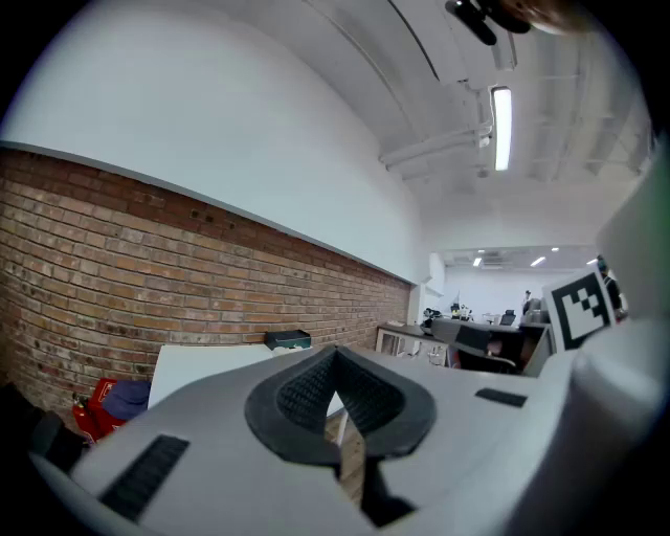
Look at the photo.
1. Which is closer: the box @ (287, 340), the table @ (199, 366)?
table
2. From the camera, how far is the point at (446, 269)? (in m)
6.56
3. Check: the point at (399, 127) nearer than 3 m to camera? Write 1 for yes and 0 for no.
1
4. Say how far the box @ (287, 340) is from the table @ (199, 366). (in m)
0.45
